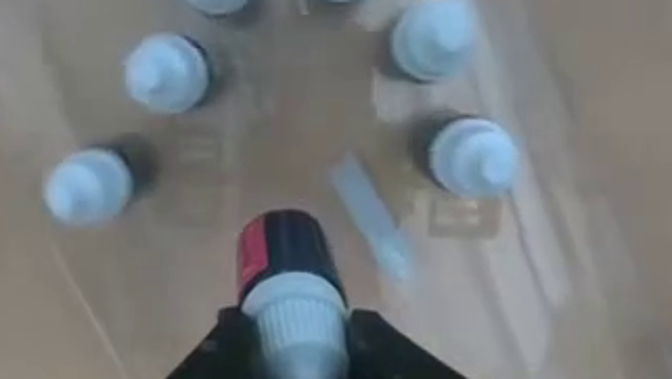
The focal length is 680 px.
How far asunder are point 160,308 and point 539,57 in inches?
5.10

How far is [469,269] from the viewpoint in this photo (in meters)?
0.203

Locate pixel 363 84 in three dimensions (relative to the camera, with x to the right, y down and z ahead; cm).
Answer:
(0.7, -2.9, 19.3)

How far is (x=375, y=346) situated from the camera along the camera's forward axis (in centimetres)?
9.4

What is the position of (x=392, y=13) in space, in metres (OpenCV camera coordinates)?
(0.014, -0.047, 0.191)

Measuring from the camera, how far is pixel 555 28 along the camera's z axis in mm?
193

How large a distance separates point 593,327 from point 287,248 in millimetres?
123

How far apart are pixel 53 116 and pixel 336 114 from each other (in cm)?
8.2

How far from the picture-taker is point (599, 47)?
0.195m

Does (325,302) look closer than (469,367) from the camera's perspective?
Yes

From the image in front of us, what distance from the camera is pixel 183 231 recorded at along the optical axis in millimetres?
198

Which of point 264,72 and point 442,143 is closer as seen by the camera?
point 442,143

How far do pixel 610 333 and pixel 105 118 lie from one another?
16.0cm

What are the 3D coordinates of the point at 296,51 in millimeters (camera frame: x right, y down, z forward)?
(-12, -38, 191)

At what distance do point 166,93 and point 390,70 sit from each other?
0.069 metres

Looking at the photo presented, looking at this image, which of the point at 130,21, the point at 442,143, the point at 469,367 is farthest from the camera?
the point at 469,367

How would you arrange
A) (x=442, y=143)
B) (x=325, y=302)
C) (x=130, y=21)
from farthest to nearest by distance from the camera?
(x=130, y=21) > (x=442, y=143) > (x=325, y=302)

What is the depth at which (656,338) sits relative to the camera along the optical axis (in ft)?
0.685

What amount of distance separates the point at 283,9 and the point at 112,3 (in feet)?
0.158

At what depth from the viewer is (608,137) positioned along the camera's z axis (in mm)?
198

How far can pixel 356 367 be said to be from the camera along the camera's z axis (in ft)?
0.322

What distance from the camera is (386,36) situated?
0.191 m

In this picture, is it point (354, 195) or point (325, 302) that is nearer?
point (325, 302)
